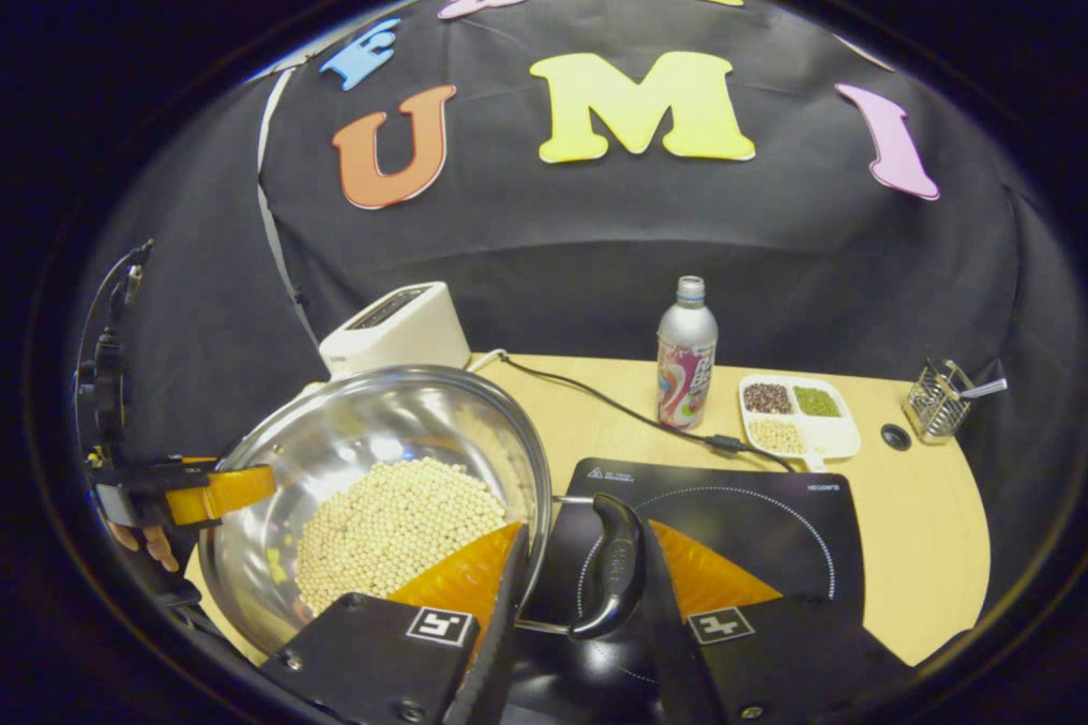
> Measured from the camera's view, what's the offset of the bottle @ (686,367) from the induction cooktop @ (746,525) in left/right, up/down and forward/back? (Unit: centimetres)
left by 2.1, up by 15.2, forward by 11.5
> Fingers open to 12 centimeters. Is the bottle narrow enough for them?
Yes
